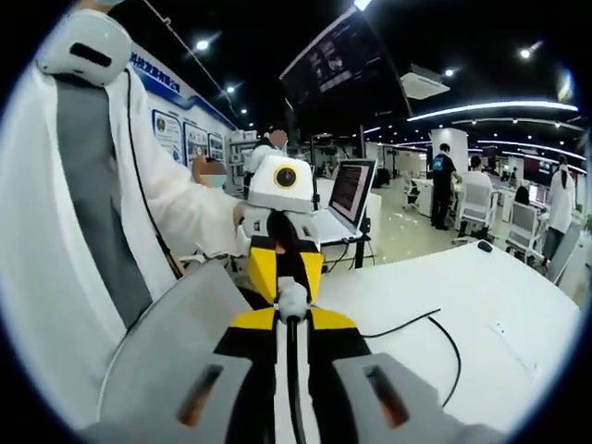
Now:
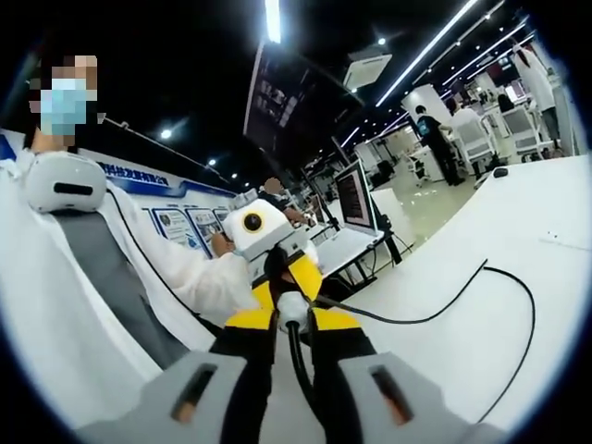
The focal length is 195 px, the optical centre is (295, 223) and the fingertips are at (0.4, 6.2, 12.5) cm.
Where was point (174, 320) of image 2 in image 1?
[137, 235]
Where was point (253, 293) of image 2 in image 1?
[249, 251]
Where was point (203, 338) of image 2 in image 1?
[157, 262]
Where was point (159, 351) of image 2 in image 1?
[112, 269]
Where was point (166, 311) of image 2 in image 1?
[132, 222]
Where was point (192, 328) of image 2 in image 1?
[150, 248]
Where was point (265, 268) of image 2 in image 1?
[269, 230]
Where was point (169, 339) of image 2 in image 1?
[126, 256]
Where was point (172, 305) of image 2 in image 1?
[141, 217]
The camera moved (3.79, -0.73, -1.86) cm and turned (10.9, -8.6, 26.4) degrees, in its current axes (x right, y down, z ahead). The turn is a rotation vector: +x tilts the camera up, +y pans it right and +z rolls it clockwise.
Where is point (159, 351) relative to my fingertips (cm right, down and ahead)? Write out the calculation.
In image 1: (112, 269)
Lens distortion: too large to triangulate
Depth by eye ≈ 16.4 cm
Right of the camera ≈ -17.6 cm
Down from the camera ≈ 16.5 cm
Offset = (right, down, depth) − fingertips = (-17.6, 16.5, 16.4) − (0.4, 6.2, 12.5) = (-18.0, 10.3, 3.9) cm
Between the fingers? no
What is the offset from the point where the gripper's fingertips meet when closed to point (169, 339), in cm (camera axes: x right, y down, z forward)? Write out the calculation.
In image 1: (126, 256)
Lens distortion: significant, but it mostly cancels in the depth
Corrected for the turn = (126, 256) rotated by (-10.9, 8.6, -26.4) degrees = (198, 355)
Parallax in x = 198 − 169 = 29 px
Pixels from centre = 198 − 295 = -97 px
Depth = (focal length × move right − pixels from centre × move ahead) / parallax = (195 × 3.79 − (-97) × (-1.86)) / 29 = (739.05 − 180.42) / 29 = 558.63 / 29 = 19.3 cm
Right of the camera ≈ -17.5 cm
Down from the camera ≈ 16.0 cm
Offset = (right, down, depth) − fingertips = (-17.5, 16.0, 19.3) − (0.4, 6.2, 12.5) = (-17.9, 9.8, 6.8) cm
Between the fingers? no
